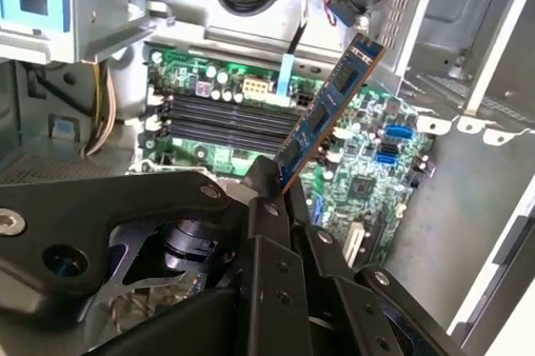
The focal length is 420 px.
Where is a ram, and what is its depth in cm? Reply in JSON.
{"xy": [332, 105], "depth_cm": 13.9}
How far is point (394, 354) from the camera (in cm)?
8.1
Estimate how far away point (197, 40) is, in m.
0.323
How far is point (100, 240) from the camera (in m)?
0.077
